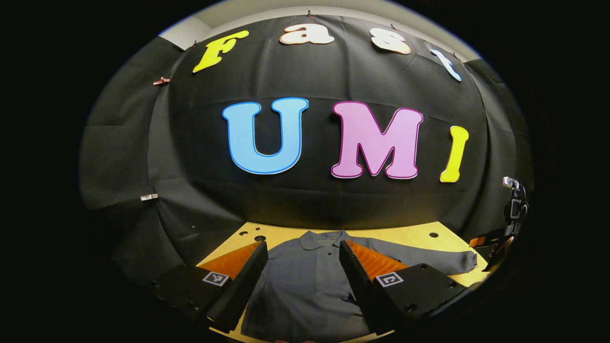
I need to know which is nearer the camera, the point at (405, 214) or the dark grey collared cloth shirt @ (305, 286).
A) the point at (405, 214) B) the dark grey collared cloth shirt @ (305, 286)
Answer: B)
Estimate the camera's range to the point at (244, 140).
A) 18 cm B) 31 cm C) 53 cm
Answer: C)
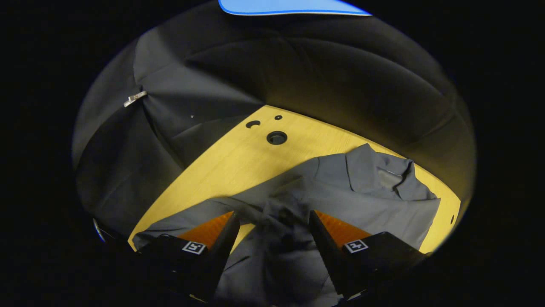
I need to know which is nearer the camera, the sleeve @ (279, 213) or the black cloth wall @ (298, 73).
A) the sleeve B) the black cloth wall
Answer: A)
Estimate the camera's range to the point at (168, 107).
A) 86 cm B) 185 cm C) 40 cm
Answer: C)
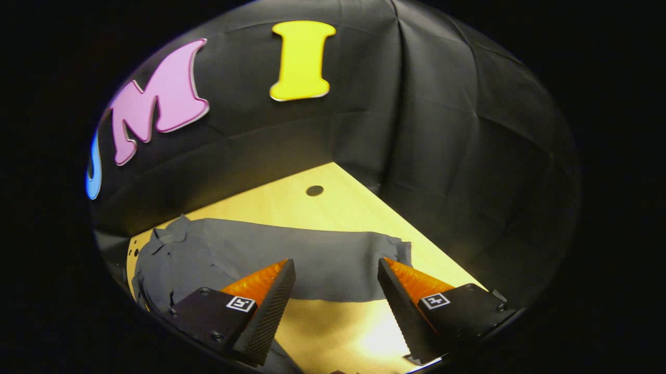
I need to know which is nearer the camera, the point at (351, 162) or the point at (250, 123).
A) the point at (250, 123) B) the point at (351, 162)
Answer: A)
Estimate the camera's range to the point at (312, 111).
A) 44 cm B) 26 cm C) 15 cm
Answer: A)
